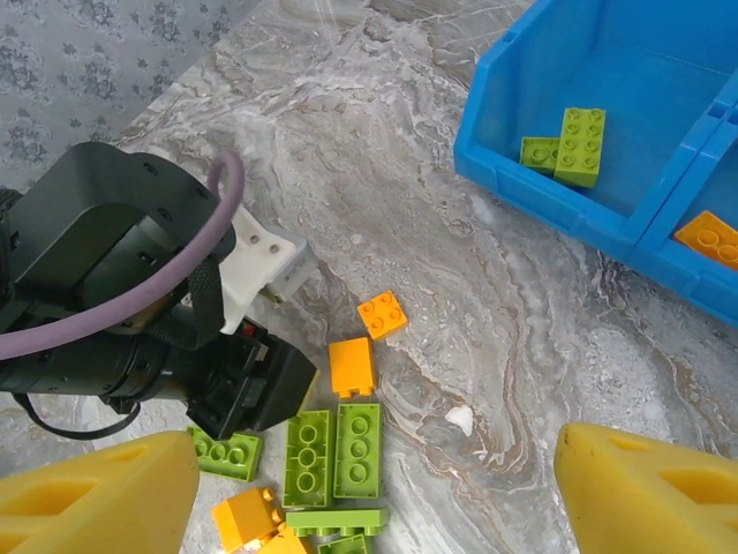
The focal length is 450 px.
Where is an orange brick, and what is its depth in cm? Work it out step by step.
Location: (383, 316)
Edge pixels: (364, 325), (399, 306)
Size in the image = √((399 - 364)² + (325 - 306)²) = 40 px
Actual size ≈ 3.2 cm
Distance from the camera = focal length · actual size / size in the image = 450 · 3.2 / 40 = 36.0 cm
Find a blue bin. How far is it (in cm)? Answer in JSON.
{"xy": [654, 62], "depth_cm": 41.6}
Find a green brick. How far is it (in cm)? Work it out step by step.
Location: (360, 420)
Edge pixels: (356, 498), (358, 404)
Size in the image = √((358 - 356)² + (498 - 404)²) = 94 px
Actual size ≈ 6.4 cm
Distance from the camera = focal length · actual size / size in the image = 450 · 6.4 / 94 = 30.6 cm
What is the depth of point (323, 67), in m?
0.52
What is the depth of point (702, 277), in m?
0.28
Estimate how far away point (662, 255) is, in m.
0.29
